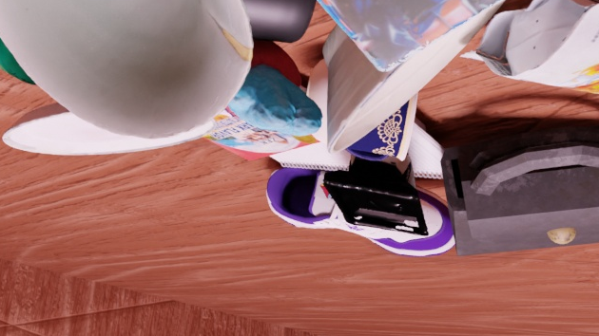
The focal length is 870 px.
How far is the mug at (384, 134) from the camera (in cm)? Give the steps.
Endpoints: (308, 89), (413, 132)
Physical size ≈ 10.0 cm
Size in pixels = sqrt((413 - 308)^2 + (132 - 89)^2) = 113 px
Depth = focal length * physical size / size in pixels = 870 * 10.0 / 113 = 77.0 cm
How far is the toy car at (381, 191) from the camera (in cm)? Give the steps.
Endpoints: (322, 185), (420, 201)
Physical size ≈ 10.2 cm
Size in pixels = sqrt((420 - 322)^2 + (201 - 185)^2) = 99 px
Depth = focal length * physical size / size in pixels = 870 * 10.2 / 99 = 89.6 cm
